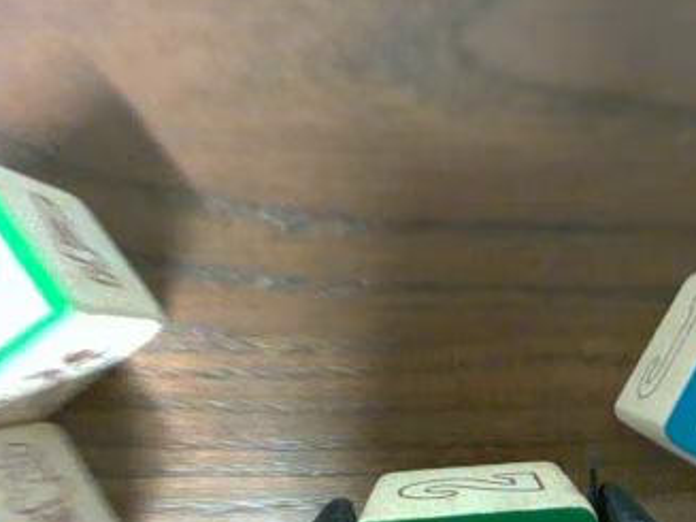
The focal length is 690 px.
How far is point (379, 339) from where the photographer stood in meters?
0.127

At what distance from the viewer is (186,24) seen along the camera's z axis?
0.464 feet

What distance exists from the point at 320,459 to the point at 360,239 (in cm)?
4.1

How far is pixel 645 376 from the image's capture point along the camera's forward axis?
10.8cm

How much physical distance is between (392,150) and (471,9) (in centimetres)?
3.2

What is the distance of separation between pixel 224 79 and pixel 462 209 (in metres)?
0.052

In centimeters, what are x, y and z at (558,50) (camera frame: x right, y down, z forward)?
(4.1, -4.0, 13.0)

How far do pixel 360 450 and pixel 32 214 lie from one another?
66 mm

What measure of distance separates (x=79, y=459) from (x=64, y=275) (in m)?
0.041

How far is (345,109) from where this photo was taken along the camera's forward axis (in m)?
0.135

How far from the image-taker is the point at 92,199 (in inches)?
5.48

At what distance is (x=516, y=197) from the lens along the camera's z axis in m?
0.127

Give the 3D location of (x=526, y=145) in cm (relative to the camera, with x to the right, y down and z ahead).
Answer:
(3.4, -2.2, 12.8)

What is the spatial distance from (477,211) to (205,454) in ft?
0.219

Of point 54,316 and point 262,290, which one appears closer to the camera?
point 54,316

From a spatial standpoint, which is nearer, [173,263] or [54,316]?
[54,316]

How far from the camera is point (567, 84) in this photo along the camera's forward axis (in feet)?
0.423

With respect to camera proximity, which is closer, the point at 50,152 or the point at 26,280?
the point at 26,280

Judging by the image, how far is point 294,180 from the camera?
13.4 cm

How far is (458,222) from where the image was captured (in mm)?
128

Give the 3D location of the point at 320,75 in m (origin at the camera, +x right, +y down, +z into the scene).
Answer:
(-0.005, -0.035, 0.136)
